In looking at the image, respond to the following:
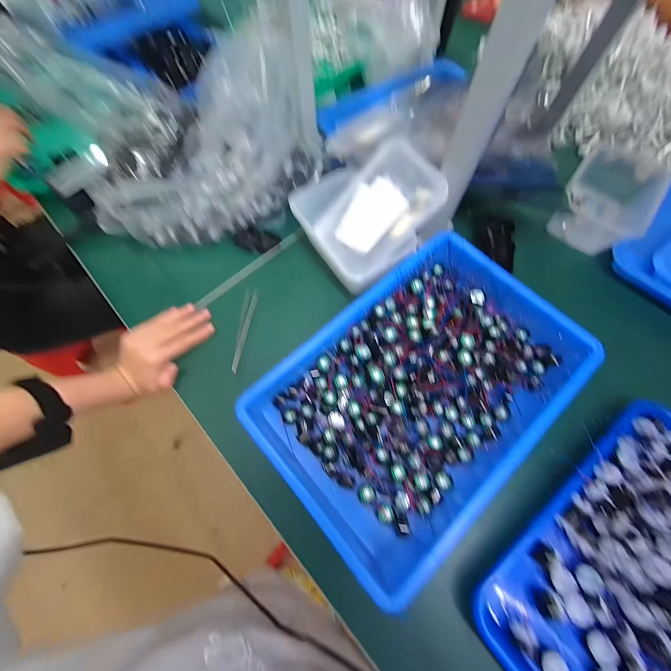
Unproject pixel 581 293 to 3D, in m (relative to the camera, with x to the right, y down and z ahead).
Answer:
(0.445, -0.076, 0.515)

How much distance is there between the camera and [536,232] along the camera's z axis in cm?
48.5

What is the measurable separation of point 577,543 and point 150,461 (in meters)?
1.227

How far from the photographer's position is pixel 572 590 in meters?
0.283

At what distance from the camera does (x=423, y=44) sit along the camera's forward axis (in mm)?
560

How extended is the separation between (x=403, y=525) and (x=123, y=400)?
0.389m

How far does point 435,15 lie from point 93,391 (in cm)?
85.0

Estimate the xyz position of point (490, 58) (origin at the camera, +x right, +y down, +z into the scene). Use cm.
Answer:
(13.4, -23.8, 24.4)

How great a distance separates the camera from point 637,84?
50.6cm

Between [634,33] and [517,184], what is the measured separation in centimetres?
44.0

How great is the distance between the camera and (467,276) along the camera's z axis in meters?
0.396

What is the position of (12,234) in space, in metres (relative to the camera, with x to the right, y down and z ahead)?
(-0.678, -0.212, 0.597)

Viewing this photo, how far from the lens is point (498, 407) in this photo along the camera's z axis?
1.152 ft

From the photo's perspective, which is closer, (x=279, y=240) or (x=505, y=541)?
(x=505, y=541)

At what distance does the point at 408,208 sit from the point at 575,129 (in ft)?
1.497

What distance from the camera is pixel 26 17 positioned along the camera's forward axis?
744 millimetres

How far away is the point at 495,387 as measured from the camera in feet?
1.164

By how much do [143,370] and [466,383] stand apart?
41.6 cm

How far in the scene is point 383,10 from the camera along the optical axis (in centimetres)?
53.0

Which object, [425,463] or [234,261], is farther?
[234,261]

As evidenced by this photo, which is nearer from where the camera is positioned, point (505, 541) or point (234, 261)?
point (505, 541)

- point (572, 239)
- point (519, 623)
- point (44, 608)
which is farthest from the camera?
point (44, 608)

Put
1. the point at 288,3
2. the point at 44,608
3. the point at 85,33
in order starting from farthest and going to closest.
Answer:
the point at 44,608, the point at 85,33, the point at 288,3
